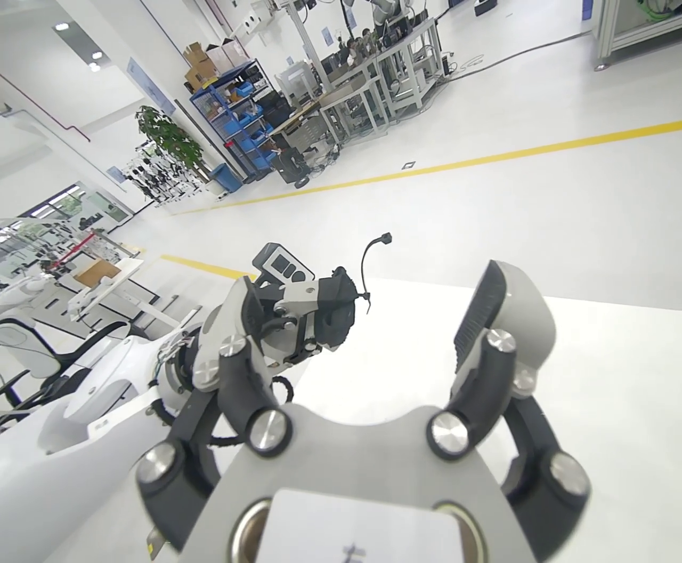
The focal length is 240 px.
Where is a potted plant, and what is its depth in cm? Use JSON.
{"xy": [155, 123], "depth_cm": 416.0}
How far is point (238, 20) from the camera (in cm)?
464.2
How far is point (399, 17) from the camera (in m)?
2.968
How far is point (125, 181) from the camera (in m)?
5.530
